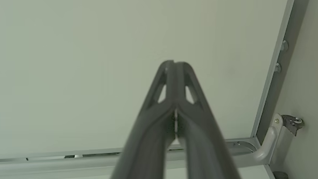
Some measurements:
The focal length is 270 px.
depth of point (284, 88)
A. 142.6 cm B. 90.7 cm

B.

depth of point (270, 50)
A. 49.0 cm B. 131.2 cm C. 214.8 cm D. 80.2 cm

D.

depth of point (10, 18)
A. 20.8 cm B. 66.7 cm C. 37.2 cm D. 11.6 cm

B.

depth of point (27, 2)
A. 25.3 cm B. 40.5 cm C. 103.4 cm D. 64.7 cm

D.

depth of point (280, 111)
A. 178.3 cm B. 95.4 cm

B.

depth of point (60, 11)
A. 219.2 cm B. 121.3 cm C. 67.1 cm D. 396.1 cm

C.

